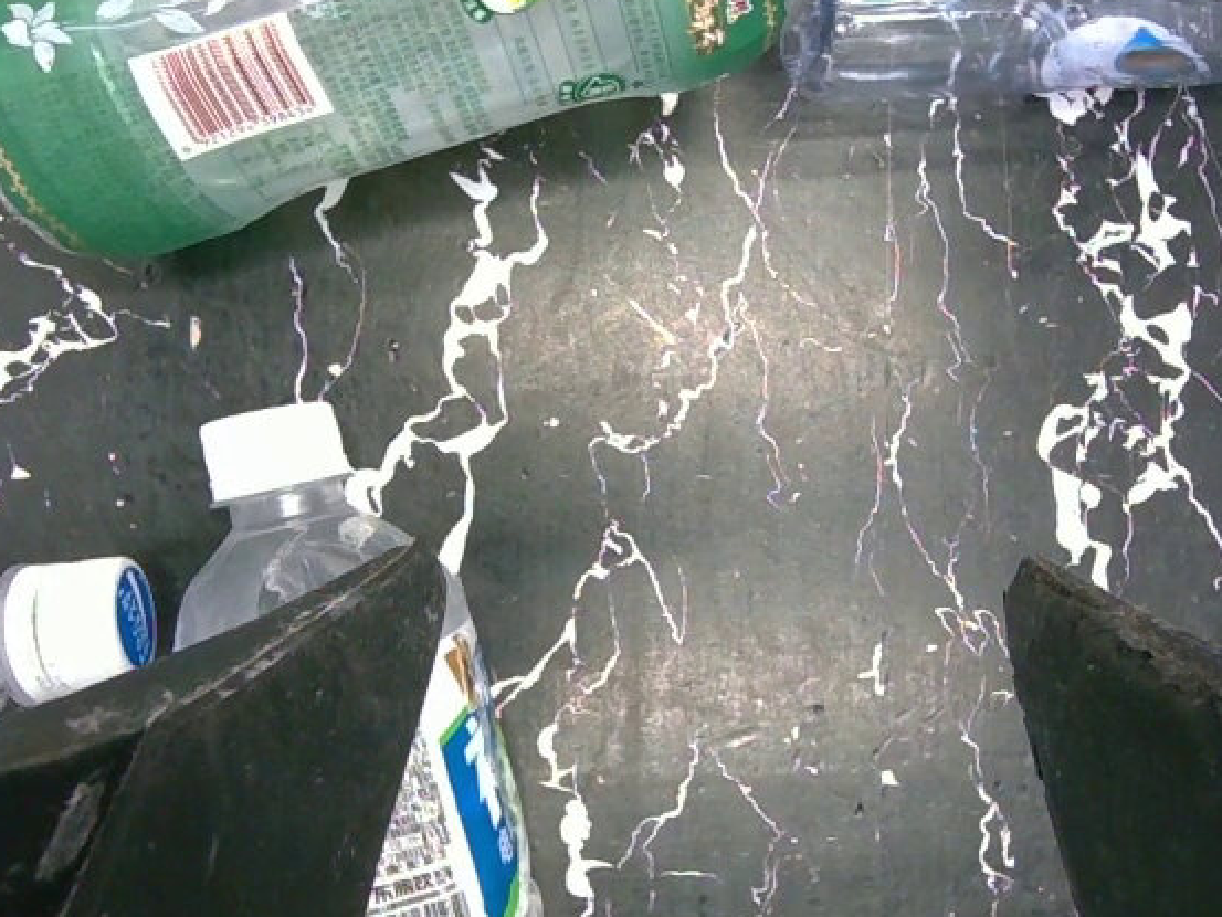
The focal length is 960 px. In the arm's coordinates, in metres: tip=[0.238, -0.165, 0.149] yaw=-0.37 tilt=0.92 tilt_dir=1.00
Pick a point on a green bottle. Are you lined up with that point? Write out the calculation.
Green bottle: pixel (186, 69)
Spot straight below the gripper: (617, 527)
Gap right in the image ≈ -0.096 m
Gap up in the image ≈ 0.098 m
Image right, in the arm's axes = (cos(yaw), sin(yaw)) = (cos(-0.37), sin(-0.37)) = (0.932, -0.362)
Image up, in the arm's axes = (-sin(yaw), cos(yaw)) = (0.362, 0.932)
Move = gap right × image right + gap up × image up = -0.096 × (0.932, -0.362) + 0.098 × (0.362, 0.932) = (-0.054, 0.126) m
New position = tip + move = (0.238, -0.165) + (-0.054, 0.126) = (0.184, -0.039) m
Length of the move = √((-0.054)² + 0.126²) = 0.137 m
Lined up (within 0.02 m)? 0.137 ≥ 0.02, so no
